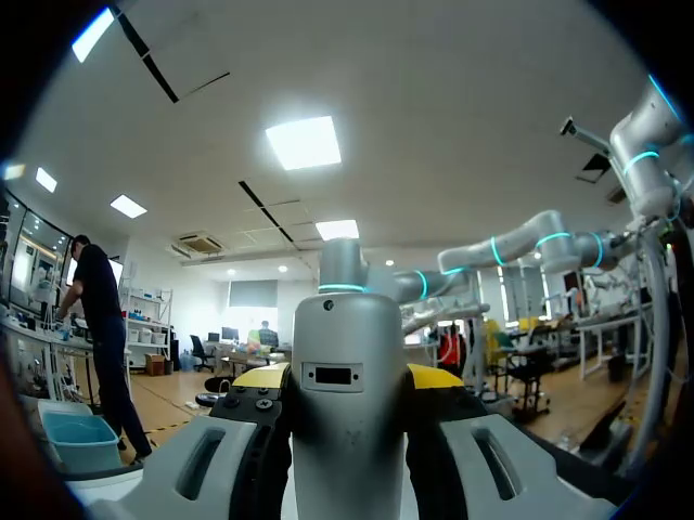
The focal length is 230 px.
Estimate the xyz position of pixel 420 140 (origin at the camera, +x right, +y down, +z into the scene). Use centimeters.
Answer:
(63.8, -120.7, 186.0)

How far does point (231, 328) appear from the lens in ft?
16.21

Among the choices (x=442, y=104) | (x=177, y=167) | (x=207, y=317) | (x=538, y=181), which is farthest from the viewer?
(x=207, y=317)

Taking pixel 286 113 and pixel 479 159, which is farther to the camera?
pixel 479 159

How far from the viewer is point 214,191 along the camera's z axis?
2348mm

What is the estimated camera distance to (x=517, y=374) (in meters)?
1.78

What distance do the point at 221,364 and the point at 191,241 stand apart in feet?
8.74

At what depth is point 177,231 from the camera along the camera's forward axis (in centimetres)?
311.4

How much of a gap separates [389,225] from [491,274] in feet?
11.13

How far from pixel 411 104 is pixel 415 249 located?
9.812ft

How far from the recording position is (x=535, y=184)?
2.23 meters

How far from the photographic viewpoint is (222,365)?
4.08 metres

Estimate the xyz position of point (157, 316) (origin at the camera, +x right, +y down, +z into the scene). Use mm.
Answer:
(-4181, 1051, 3529)

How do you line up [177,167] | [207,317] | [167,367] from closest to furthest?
1. [177,167]
2. [167,367]
3. [207,317]

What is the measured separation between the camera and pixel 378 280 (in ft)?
1.84

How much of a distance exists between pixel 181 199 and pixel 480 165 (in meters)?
3.74

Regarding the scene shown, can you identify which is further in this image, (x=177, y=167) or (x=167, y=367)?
(x=167, y=367)

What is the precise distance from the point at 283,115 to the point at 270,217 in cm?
176.2

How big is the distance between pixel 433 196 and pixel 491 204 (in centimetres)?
98.8

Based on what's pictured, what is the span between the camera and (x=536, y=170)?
6.458 feet

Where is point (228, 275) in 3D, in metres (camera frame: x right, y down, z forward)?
(-3.074, 0.190, 5.103)

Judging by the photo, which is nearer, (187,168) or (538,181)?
(187,168)

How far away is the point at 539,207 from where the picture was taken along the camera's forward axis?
272.3cm
